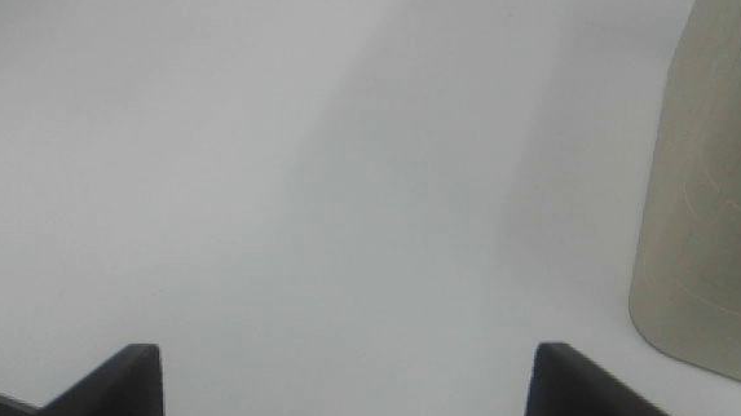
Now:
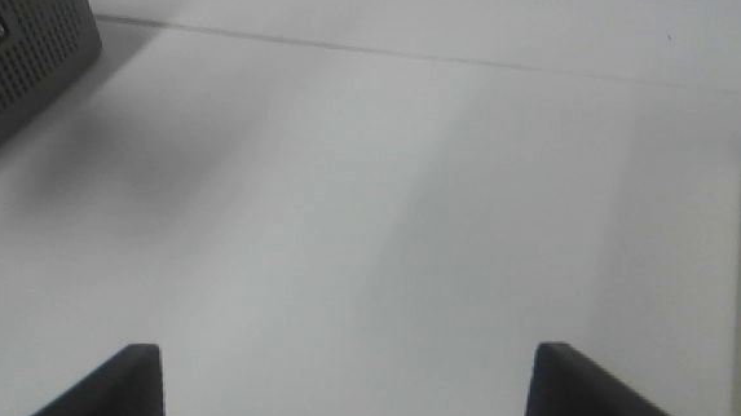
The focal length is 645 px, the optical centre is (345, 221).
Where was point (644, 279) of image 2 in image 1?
[566, 163]
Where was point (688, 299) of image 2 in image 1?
[605, 182]
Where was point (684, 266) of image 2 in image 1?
[604, 153]
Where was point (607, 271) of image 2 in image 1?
[531, 155]
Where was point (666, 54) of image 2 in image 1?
out of view
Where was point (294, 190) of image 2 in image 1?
[223, 66]
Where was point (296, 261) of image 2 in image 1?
[224, 137]
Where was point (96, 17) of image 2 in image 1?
out of view
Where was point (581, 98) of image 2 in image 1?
out of view
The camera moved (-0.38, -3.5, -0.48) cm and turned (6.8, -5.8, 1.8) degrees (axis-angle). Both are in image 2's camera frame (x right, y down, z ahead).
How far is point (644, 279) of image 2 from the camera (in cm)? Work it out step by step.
Match in image 1: (566, 163)
Lens distortion: small
Corrected for the turn = (566, 163) rotated by (-6.8, 5.8, -1.8) degrees = (640, 231)
Parallax in y = 231 - 279 = -48 px
Pixels from centre = 231 - 221 = 10 px
Depth = (focal length · move down - pixels from centre · move ahead) / parallax = (645 · (-3.5) - 10 · (-0.48)) / (-48) = (-2257.5 - (-4.8)) / (-48) = -2252.7 / (-48) = 46.9 cm
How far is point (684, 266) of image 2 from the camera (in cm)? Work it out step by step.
Match in image 1: (604, 153)
Lens distortion: small
Corrected for the turn = (604, 153) rotated by (-6.8, 5.8, -1.8) degrees = (680, 219)
Parallax in y = 219 - 266 = -47 px
Pixels from centre = 219 - 221 = -2 px
Depth = (focal length · move down - pixels from centre · move ahead) / parallax = (645 · (-3.5) - (-2) · (-0.48)) / (-47) = (-2257.5 - 0.96) / (-47) = -2258.46 / (-47) = 48.1 cm
